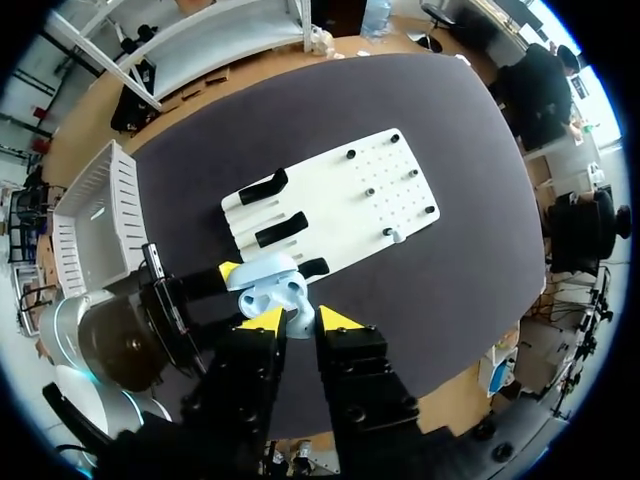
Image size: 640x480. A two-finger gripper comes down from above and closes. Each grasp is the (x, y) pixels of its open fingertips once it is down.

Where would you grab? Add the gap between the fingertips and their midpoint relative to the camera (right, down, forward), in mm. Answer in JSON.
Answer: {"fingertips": [[260, 177], [272, 205]], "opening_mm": 43, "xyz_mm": [-56, -57, 278]}

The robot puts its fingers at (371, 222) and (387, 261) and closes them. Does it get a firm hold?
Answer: No

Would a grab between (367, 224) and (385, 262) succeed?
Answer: No

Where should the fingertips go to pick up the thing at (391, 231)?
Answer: [[380, 240], [401, 229]]

